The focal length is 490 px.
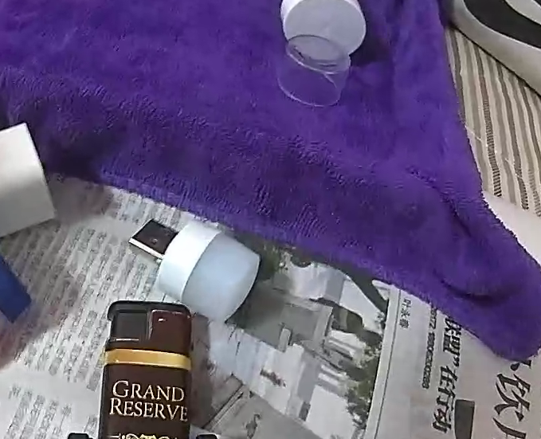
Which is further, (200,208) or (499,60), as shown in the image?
(499,60)

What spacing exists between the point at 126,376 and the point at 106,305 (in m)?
0.028

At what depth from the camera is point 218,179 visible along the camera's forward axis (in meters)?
0.145

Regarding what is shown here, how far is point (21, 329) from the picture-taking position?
0.124m

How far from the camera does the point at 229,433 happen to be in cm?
12.1

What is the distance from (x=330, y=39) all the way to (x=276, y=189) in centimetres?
10.0

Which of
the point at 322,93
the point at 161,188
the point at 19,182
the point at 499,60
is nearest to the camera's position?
the point at 19,182

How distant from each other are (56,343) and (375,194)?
0.099 metres

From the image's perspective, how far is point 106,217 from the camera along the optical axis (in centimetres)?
15.2

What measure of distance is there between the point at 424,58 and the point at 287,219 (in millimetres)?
102

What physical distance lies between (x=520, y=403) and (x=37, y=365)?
15.5 centimetres

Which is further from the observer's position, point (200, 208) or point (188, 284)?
point (200, 208)

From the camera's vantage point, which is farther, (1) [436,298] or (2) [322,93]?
(2) [322,93]

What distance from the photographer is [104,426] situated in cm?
10.6

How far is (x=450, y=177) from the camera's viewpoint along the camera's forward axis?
5.51 inches

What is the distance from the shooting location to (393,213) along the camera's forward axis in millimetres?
138

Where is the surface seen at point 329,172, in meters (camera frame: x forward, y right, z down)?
(0.135, 0.016, -0.013)

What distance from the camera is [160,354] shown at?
0.120m

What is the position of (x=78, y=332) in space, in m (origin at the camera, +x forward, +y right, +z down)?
(0.128, -0.054, 0.031)

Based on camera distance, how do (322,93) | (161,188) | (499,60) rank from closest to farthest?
1. (161,188)
2. (322,93)
3. (499,60)

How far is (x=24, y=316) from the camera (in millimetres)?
127

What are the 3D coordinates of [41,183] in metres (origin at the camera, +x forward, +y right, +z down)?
(0.131, -0.065, -0.012)

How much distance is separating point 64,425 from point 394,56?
207 millimetres
